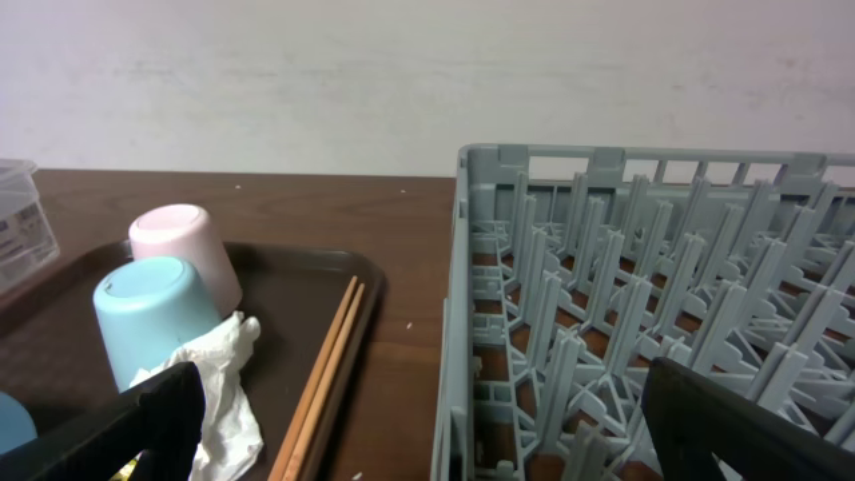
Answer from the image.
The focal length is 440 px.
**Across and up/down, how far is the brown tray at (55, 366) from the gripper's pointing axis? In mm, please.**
left by 268 millimetres, down by 142 millimetres

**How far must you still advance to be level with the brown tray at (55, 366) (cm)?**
17.1 centimetres

